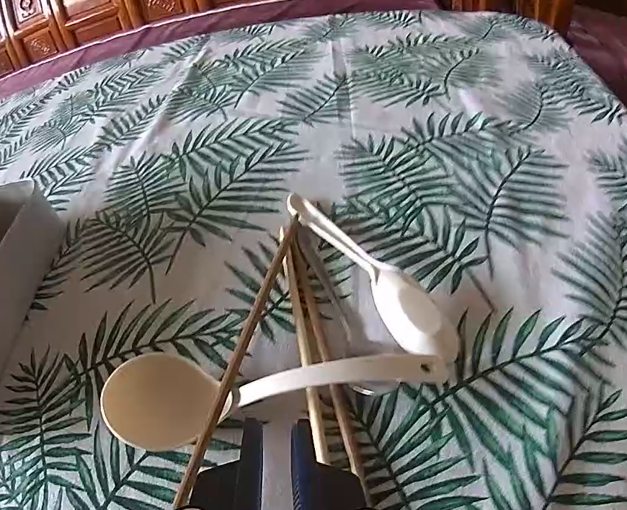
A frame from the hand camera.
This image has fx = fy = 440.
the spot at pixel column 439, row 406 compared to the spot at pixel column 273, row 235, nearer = The spot at pixel column 439, row 406.
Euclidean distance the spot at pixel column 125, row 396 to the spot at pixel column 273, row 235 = 0.14 meters.
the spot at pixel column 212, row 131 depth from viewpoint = 0.40 meters.
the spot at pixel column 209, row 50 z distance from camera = 0.56 meters.
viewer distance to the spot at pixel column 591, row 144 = 0.33 meters.
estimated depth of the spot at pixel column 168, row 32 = 1.02 meters.
